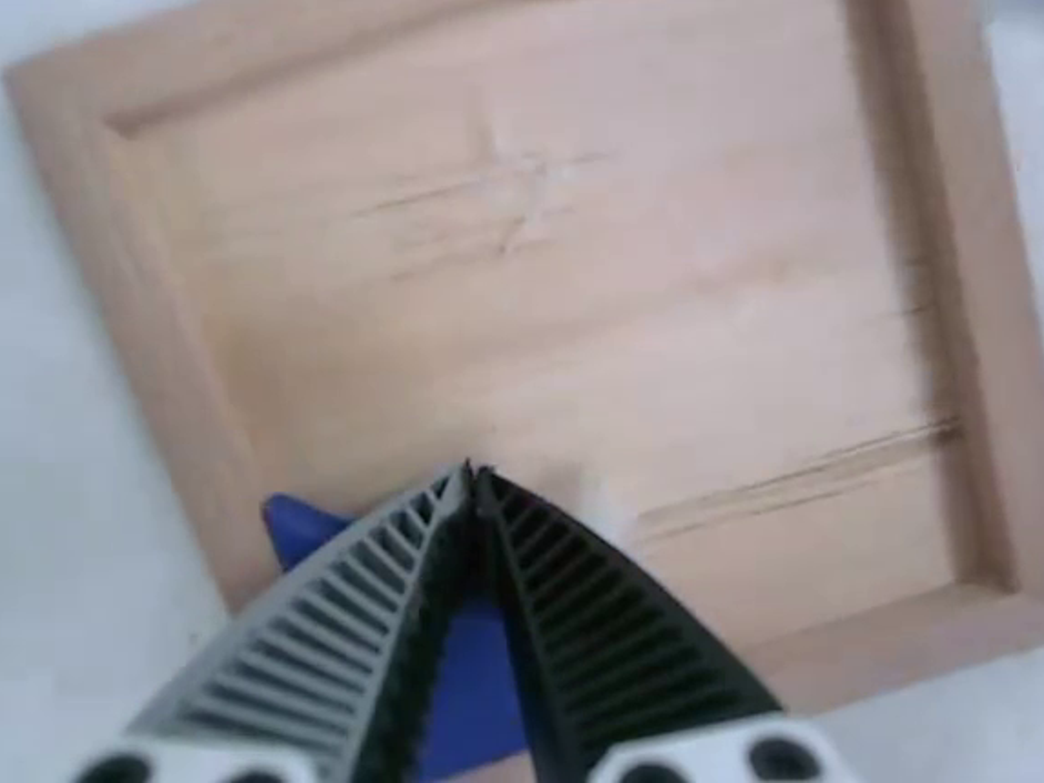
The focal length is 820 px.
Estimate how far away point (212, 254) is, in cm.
11.3
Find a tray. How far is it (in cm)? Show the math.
Location: (137, 272)
Endpoints: (142, 408), (1020, 237)
Size in the image = √((1020 − 142)² + (408 − 237)²) = 894 px
Physical size ≈ 12.6 cm
Distance = focal length × physical size / size in the image = 820 × 12.6 / 894 = 11.6 cm
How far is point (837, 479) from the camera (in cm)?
12.3
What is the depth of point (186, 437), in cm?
11.8
